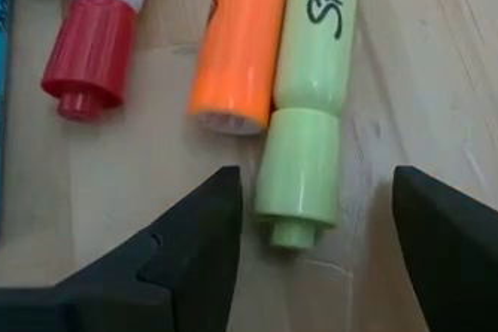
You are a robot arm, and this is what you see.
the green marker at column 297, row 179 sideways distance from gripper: 5 millimeters to the left
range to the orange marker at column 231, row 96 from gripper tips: 28 millimeters
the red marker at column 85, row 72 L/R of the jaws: Left
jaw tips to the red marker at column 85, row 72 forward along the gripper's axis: 5 millimeters
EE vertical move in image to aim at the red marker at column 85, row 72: Up
